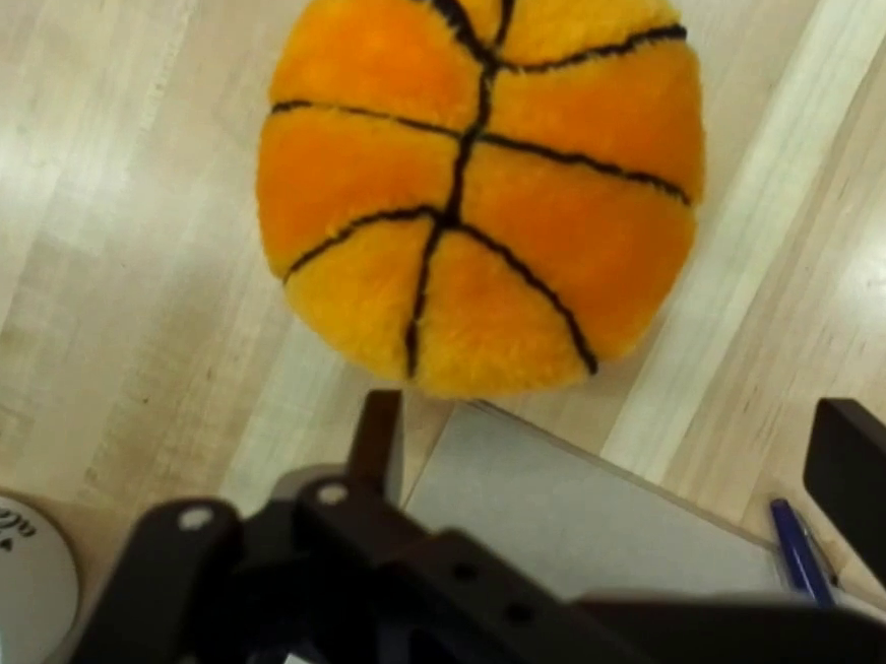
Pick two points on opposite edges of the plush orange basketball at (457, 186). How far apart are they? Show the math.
True size ~ 12.3 cm
Edges: (256, 186), (703, 186)
Size in pixels = 703 - 256 = 447 px
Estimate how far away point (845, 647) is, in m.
0.09
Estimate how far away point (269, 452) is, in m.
0.30
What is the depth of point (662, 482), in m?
0.29
